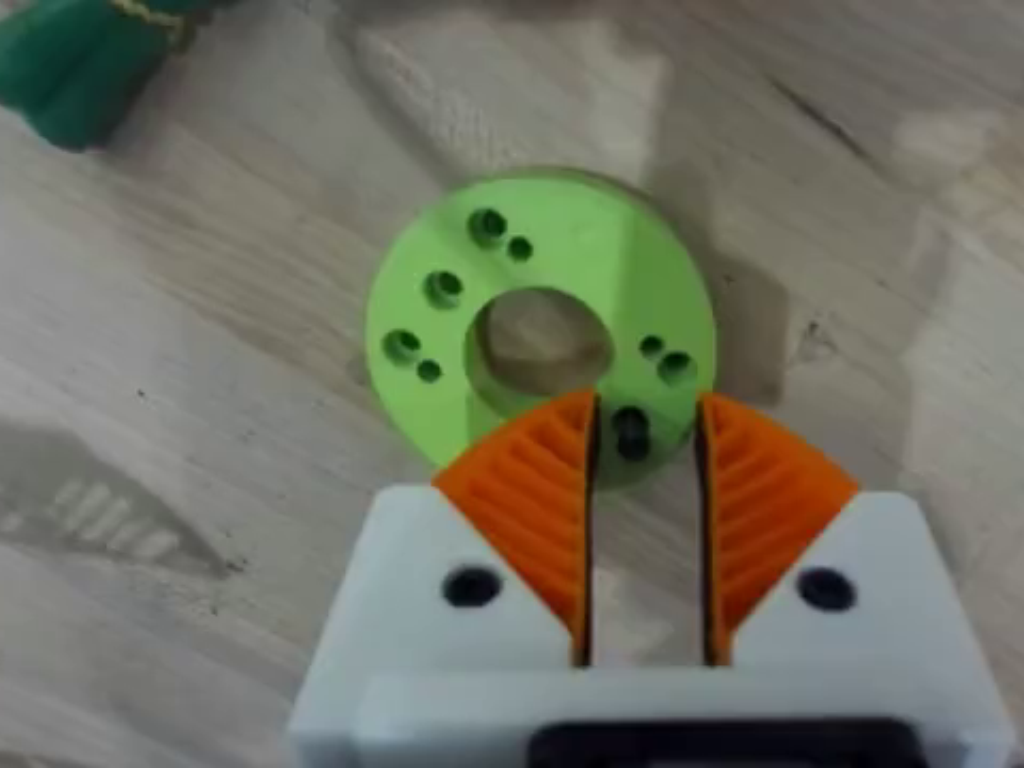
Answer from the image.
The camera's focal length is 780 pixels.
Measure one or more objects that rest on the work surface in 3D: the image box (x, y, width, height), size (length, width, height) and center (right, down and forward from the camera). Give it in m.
1. lime green plastic ring: [367, 173, 350, 311], [0.080, 0.071, 0.036], [0.009, -0.017, 0.194] m

